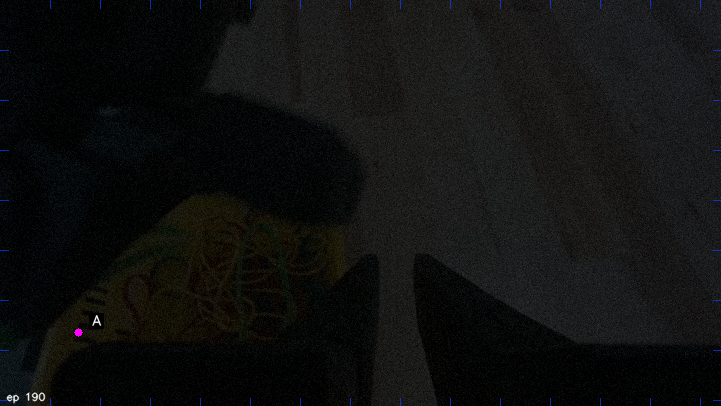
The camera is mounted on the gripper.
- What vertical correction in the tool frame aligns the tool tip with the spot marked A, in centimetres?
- 7.5 cm down
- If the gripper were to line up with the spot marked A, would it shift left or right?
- left
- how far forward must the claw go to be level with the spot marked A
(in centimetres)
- 6.1 cm
